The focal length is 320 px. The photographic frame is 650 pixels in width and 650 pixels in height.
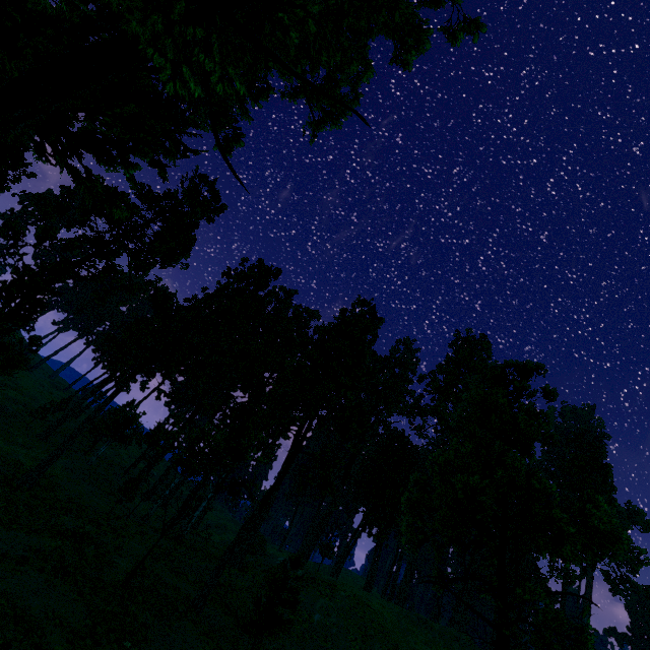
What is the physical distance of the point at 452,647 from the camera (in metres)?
31.1

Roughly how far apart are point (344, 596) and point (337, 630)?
12.5ft

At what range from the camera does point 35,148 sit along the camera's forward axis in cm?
2045

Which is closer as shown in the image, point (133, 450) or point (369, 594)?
point (369, 594)

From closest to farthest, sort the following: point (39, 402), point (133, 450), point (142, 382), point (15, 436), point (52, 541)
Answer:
point (52, 541) < point (15, 436) < point (39, 402) < point (142, 382) < point (133, 450)

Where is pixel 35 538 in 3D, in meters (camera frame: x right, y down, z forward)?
(-14.46, 10.66, 16.20)

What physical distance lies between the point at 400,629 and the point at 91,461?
120 ft

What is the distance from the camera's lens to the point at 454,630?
33188 millimetres

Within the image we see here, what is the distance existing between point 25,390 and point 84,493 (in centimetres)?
3155

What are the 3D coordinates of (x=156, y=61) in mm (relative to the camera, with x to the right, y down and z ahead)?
(-5006, -7850, 9680)

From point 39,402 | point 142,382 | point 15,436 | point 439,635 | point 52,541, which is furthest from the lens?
point 142,382

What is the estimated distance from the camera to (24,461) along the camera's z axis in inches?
1108

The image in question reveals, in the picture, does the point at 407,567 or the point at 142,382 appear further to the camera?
the point at 142,382

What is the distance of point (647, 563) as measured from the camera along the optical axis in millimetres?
12023

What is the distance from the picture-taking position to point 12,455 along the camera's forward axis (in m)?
27.9

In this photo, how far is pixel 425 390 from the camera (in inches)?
2148

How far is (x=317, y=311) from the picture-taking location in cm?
5756

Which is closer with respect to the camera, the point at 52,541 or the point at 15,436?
the point at 52,541

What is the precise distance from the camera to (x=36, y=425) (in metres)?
41.1

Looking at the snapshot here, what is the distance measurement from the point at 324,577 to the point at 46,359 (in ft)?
231

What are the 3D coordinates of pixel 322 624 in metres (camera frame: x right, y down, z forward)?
(-0.19, 22.89, 24.88)

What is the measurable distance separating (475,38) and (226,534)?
232 feet

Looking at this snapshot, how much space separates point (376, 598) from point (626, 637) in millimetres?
85984
